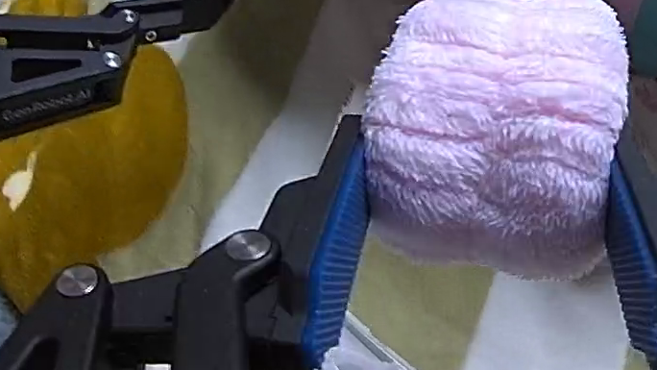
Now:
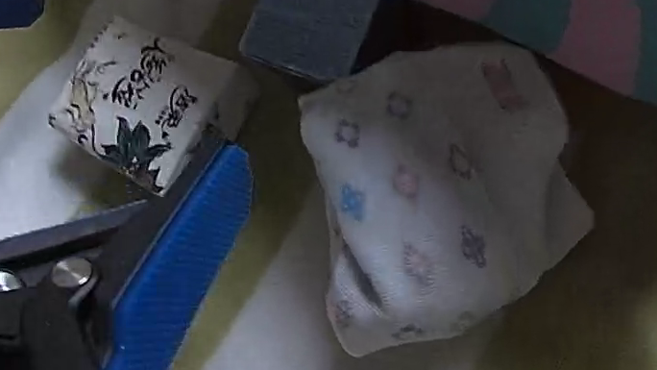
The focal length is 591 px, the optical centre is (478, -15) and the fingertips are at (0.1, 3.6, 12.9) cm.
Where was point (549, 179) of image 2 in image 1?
out of view
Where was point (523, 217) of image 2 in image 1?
out of view
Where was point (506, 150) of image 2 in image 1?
[653, 132]
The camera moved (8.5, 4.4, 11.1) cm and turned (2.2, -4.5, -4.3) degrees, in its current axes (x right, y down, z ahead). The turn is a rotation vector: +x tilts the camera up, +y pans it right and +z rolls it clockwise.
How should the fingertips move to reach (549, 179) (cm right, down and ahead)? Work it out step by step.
In image 1: out of view, so can't triangulate
Depth ≈ 13.0 cm
Right of the camera ≈ 1.6 cm
Down from the camera ≈ 4.5 cm
From the fingertips = (right, down, depth) - fingertips = (1.6, 4.5, 13.0) - (0.1, 3.6, 12.9) = (1.5, 0.9, 0.1) cm
Would closing now pinch that exact spot? yes
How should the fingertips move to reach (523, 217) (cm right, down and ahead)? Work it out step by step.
In image 1: out of view, so can't triangulate
Depth ≈ 12.0 cm
Right of the camera ≈ 1.0 cm
Down from the camera ≈ 5.0 cm
From the fingertips = (right, down, depth) - fingertips = (1.0, 5.0, 12.0) - (0.1, 3.6, 12.9) = (0.9, 1.4, -0.9) cm
Would closing now pinch that exact spot? maybe
